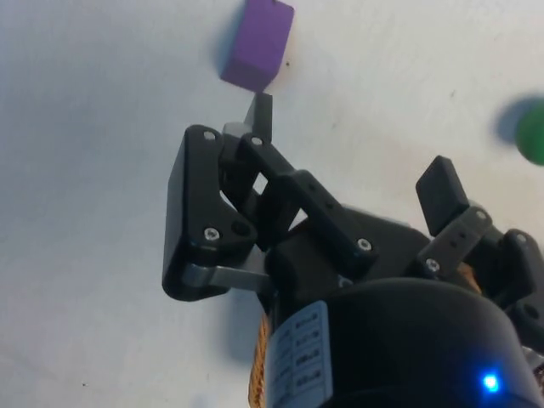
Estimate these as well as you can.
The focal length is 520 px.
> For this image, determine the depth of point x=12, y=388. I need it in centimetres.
55.3 centimetres
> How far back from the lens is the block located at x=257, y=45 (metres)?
0.309 metres
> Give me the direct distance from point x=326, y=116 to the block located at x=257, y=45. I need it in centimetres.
7.9 centimetres
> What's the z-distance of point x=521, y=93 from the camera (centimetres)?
35.7 centimetres
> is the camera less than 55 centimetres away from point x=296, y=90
Yep
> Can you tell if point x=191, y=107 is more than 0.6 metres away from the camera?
Nope
